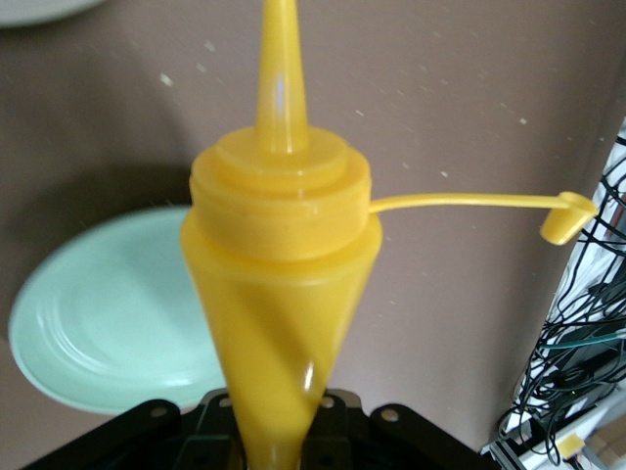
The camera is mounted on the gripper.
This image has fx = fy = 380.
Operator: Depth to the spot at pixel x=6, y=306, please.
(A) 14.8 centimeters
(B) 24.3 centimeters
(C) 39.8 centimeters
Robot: B
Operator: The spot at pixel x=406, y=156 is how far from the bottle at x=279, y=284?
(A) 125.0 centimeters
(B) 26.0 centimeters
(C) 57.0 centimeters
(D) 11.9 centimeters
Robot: B
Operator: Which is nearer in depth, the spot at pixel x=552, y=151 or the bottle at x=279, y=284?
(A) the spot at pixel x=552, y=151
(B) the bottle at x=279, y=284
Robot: B
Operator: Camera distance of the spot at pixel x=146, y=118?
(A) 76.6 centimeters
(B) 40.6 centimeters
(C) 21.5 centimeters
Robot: C
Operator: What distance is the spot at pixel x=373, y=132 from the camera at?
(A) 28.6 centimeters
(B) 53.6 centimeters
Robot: A
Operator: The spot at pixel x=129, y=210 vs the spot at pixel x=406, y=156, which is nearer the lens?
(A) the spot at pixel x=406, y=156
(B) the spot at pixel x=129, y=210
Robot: B
